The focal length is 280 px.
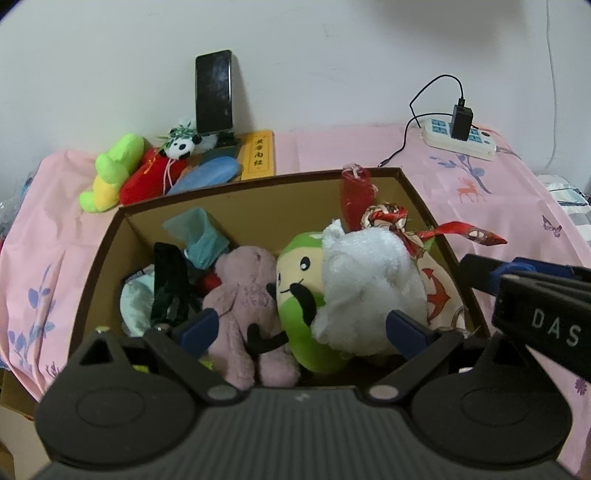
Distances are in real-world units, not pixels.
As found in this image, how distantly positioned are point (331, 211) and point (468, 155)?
0.40 m

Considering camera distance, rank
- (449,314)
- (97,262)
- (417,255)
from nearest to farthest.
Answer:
(449,314) < (417,255) < (97,262)

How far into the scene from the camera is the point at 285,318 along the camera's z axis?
0.22 meters

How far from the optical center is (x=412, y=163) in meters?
0.47

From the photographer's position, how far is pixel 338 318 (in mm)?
165

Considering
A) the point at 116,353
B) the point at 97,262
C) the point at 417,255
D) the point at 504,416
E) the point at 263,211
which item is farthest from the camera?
the point at 263,211

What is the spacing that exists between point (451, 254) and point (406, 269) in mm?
58

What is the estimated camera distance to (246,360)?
212mm

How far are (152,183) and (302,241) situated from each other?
0.34 m

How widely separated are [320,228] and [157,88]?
452 millimetres

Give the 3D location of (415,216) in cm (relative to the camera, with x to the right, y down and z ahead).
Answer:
(10.6, -2.8, 25.0)

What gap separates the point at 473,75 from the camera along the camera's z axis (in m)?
0.47

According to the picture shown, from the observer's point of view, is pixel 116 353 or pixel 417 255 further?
pixel 417 255

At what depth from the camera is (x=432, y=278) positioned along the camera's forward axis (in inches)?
6.42

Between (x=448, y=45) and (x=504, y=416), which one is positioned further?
(x=448, y=45)

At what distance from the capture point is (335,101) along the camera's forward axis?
0.52 metres

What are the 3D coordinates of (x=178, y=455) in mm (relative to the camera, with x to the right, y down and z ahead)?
(-24, 39, 36)

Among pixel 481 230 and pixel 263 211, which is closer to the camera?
pixel 481 230

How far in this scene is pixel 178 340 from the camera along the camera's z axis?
0.10 m

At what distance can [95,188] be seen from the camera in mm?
402

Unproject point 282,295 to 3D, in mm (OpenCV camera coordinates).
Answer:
(-19, 42, 230)

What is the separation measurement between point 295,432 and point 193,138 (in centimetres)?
51.8

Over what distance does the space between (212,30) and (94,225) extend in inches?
16.58
